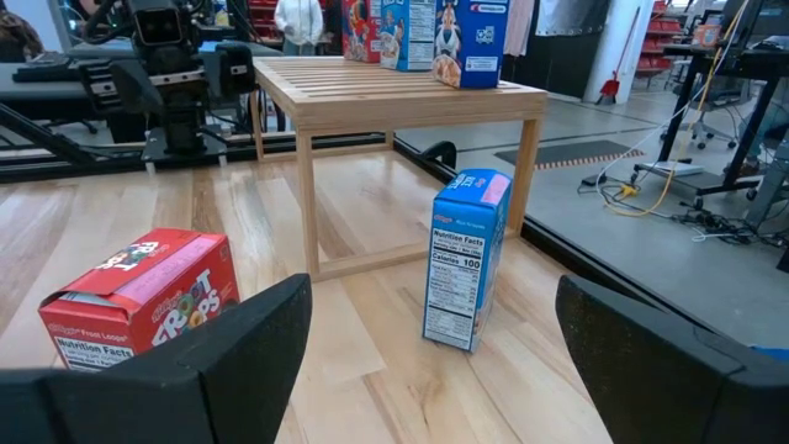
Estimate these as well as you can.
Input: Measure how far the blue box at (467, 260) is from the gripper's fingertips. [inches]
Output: roughly 6.6 in
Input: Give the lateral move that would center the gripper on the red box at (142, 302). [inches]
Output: 4.5 in left
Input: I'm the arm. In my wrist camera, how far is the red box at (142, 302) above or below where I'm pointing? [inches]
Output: 1.2 in down
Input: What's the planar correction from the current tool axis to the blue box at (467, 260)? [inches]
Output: 1.5 in right; 2.4 in down
